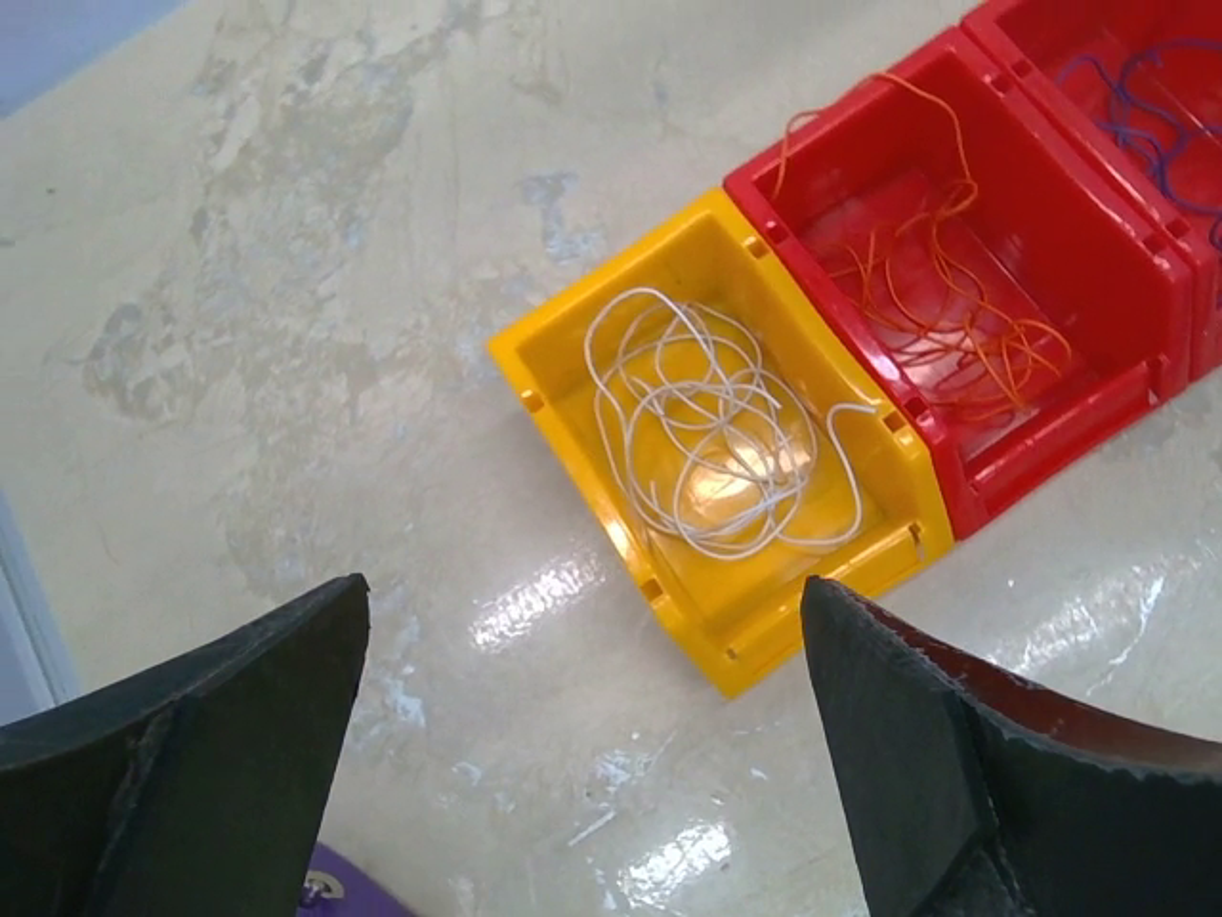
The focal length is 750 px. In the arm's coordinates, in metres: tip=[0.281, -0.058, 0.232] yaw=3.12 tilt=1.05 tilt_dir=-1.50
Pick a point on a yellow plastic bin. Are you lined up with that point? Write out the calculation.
Yellow plastic bin: pixel (728, 610)
Going straight down, the gripper lands at: (655, 603)
Gap right in the image ~ 0.027 m
Gap up in the image ~ -0.002 m
Image right, in the arm's axes = (cos(yaw), sin(yaw)) = (cos(3.12), sin(3.12)) = (-1.000, 0.022)
Image up, in the arm's axes = (-sin(yaw), cos(yaw)) = (-0.022, -1.000)
Move = gap right * image right + gap up * image up = 0.027 * (-1.000, 0.022) + (-0.002) * (-0.022, -1.000) = (-0.027, 0.003) m
New position = tip + move = (0.281, -0.058) + (-0.027, 0.003) = (0.254, -0.055) m
Length of the move = sqrt((-0.027)**2 + 0.003**2) = 0.027 m
Lined up (within 0.02 m)? 0.027 >= 0.02, so no
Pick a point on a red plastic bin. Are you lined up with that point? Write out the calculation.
Red plastic bin: pixel (1066, 256)
Going straight down, the gripper lands at: (655, 603)
Gap right in the image ~ 0.175 m
Gap up in the image ~ 0.146 m
Image right, in the arm's axes = (cos(yaw), sin(yaw)) = (cos(3.12), sin(3.12)) = (-1.000, 0.022)
Image up, in the arm's axes = (-sin(yaw), cos(yaw)) = (-0.022, -1.000)
Move = gap right * image right + gap up * image up = 0.175 * (-1.000, 0.022) + 0.146 * (-0.022, -1.000) = (-0.178, -0.142) m
New position = tip + move = (0.281, -0.058) + (-0.178, -0.142) = (0.103, -0.200) m
Length of the move = sqrt((-0.178)**2 + (-0.142)**2) = 0.228 m
Lined up (within 0.02 m)? 0.228 >= 0.02, so no
